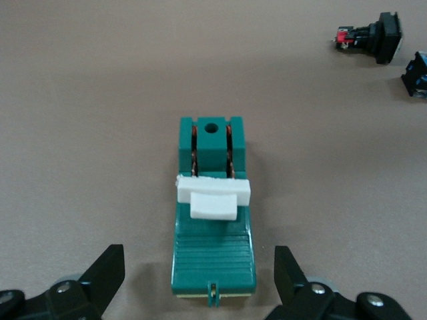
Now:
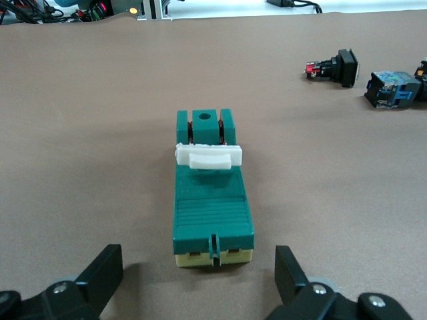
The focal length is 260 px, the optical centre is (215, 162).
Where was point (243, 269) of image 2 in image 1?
[245, 302]
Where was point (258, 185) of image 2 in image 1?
[266, 200]
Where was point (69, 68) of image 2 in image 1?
[62, 22]
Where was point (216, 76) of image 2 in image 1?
[230, 41]
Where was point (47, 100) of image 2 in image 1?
[39, 69]
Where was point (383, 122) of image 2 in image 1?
[418, 118]
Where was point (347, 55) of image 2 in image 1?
[391, 21]
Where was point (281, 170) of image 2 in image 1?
[293, 180]
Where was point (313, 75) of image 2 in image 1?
[344, 46]
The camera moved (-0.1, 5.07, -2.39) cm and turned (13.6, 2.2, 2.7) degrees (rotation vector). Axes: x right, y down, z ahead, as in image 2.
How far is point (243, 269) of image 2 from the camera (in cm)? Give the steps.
Same point in image 1: (245, 302)
Lens distortion: small
Corrected for the turn = (245, 302) rotated by (-13.6, -2.2, -2.7) degrees = (249, 393)
Shift in y = 393 - 269 = 124 px
Pixels from centre = 393 - 162 = 231 px
Depth = (focal length * move down - pixels from centre * move ahead) / shift = (260 * 5.07 - 231 * (-2.39)) / 124 = (1318.2 - (-552.09)) / 124 = 1870.29 / 124 = 15.1 cm
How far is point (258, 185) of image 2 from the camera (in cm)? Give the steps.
Same point in image 1: (266, 200)
Lens distortion: small
Corrected for the turn = (266, 200) rotated by (-13.6, -2.2, -2.7) degrees = (262, 264)
Shift in y = 264 - 185 = 79 px
Pixels from centre = 264 - 162 = 102 px
Depth = (focal length * move down - pixels from centre * move ahead) / shift = (260 * 5.07 - 102 * (-2.39)) / 79 = (1318.2 - (-243.78)) / 79 = 1561.98 / 79 = 19.8 cm
